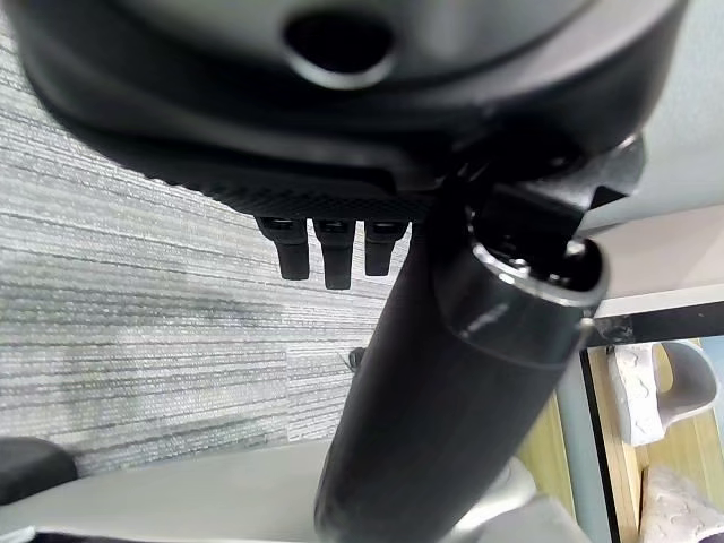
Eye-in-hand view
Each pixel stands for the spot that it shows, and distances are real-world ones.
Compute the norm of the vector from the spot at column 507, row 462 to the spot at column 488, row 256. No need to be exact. Approx. 4 cm
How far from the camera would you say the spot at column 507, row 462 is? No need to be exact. Approx. 6 cm
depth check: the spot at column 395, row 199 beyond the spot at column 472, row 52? Yes
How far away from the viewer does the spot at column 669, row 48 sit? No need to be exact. Approx. 5 cm
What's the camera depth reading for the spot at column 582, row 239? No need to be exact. Approx. 6 cm
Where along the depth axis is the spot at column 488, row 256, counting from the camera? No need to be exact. Approx. 5 cm
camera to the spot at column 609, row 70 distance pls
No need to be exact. Approx. 4 cm
